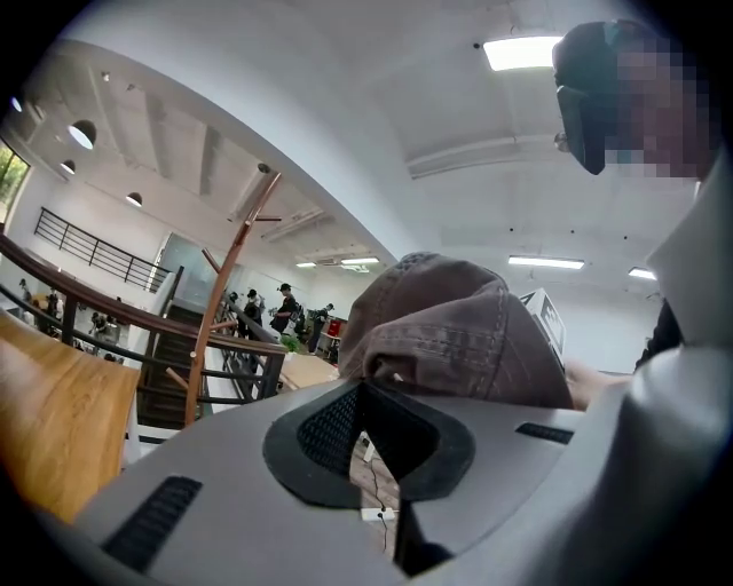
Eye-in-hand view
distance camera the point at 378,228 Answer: About 1.62 m
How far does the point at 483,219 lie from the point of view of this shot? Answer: About 2.35 m
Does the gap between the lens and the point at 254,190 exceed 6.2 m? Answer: No
